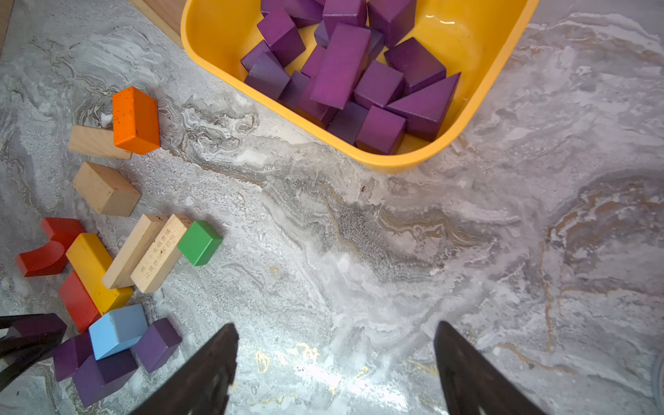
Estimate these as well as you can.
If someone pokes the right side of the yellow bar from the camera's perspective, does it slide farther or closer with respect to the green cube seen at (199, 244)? farther
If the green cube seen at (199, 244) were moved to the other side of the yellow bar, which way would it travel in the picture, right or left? left
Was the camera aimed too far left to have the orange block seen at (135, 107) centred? no
